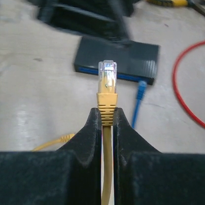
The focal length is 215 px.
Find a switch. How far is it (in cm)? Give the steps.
Position in the image: (119, 57)
Opposite edges: (75, 53), (157, 65)
Size in pixels = √((157 − 75)² + (65 − 53)²) = 83 px
Actual size ≈ 13.8 cm
Distance = focal length × actual size / size in pixels = 215 × 13.8 / 83 = 35.7 cm
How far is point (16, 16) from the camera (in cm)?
42.9
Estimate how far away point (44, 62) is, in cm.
38.7
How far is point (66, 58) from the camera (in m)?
0.39
